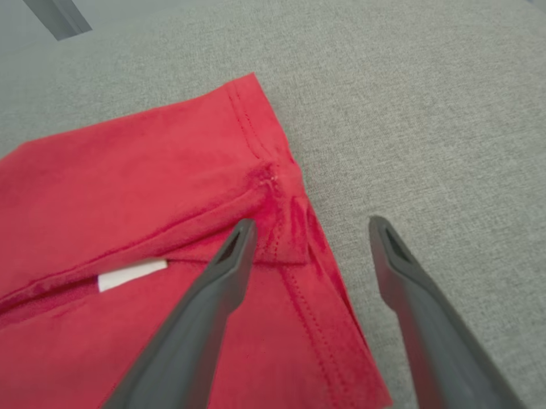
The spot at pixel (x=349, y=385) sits 0.099 m from the camera.
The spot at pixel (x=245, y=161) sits 0.137 m from the camera.
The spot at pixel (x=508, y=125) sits 0.140 m from the camera.
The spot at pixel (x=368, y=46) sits 0.186 m from the camera.
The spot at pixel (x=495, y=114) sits 0.144 m from the camera.
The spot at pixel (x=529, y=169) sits 0.126 m from the camera.
